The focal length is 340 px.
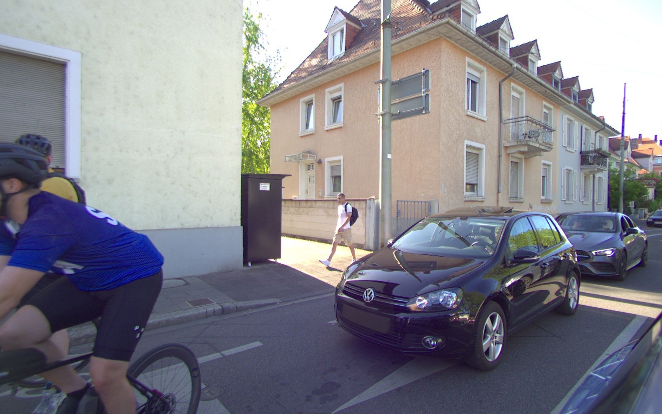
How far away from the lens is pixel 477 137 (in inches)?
543

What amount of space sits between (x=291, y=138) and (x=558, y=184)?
15.9 m

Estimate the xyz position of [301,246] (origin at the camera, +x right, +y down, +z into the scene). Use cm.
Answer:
(-75, 126, 1022)

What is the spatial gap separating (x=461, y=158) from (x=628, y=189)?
28.5m

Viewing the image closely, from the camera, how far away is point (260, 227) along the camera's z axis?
761 centimetres

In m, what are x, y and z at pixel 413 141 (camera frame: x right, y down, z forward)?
(3.32, -2.22, 12.98)

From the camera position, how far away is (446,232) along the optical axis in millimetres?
5379

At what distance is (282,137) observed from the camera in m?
20.0

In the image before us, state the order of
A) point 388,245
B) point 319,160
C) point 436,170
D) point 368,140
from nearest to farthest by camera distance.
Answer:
point 388,245
point 436,170
point 368,140
point 319,160

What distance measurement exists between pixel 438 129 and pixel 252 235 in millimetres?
8007

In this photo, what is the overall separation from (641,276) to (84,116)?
36.7ft

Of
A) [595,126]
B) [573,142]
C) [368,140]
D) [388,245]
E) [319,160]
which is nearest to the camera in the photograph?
[388,245]

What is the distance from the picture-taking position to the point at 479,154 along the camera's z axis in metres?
14.2

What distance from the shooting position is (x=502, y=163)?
15.0 meters

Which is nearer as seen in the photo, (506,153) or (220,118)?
(220,118)

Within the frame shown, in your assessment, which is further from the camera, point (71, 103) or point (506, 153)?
point (506, 153)

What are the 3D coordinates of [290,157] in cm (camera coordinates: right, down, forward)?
(-186, -228, 1768)

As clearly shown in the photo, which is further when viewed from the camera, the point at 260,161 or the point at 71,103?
the point at 260,161

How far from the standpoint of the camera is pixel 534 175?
17.7 meters

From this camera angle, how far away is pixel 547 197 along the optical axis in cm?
1858

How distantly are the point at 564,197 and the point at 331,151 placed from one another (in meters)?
15.0

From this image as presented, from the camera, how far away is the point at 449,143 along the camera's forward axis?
12433 millimetres

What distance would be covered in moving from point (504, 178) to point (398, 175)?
216 inches
